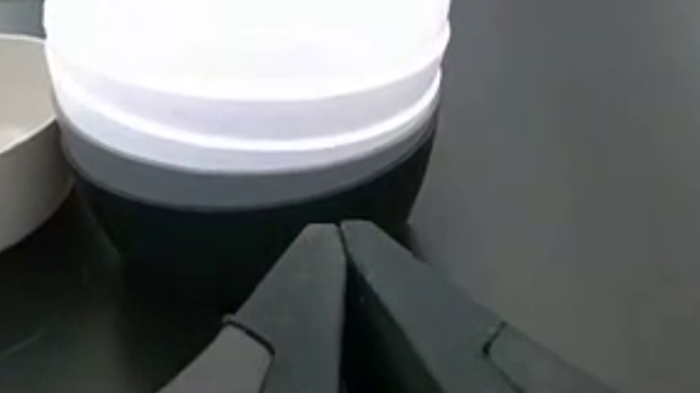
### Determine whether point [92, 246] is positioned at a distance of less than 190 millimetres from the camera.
No

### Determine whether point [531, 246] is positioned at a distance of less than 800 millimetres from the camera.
Yes

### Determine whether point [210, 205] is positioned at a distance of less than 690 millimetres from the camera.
Yes

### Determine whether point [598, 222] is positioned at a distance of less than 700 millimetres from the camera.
Yes

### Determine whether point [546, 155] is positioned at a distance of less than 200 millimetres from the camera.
No

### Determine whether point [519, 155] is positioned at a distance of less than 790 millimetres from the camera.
Yes

